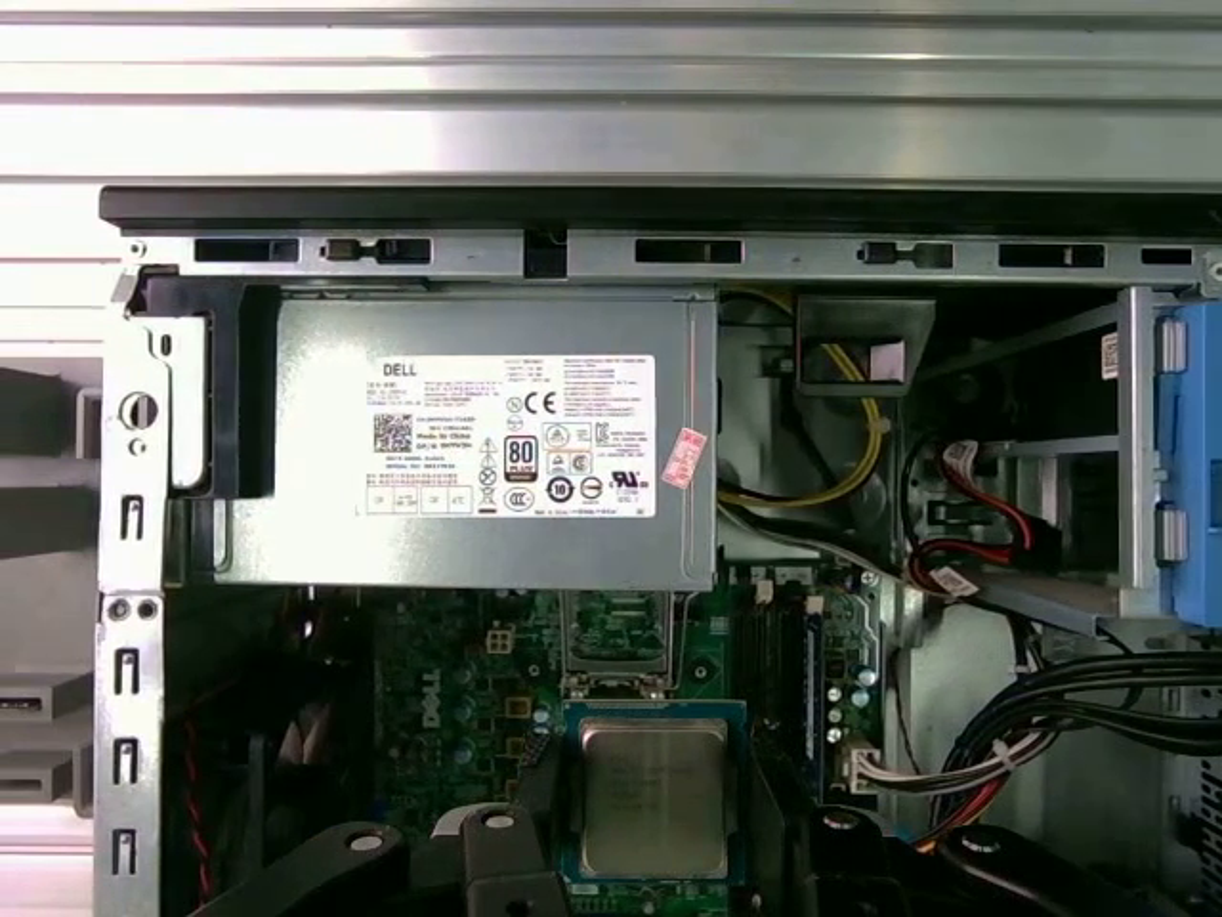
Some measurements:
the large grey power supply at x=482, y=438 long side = 11.6 cm
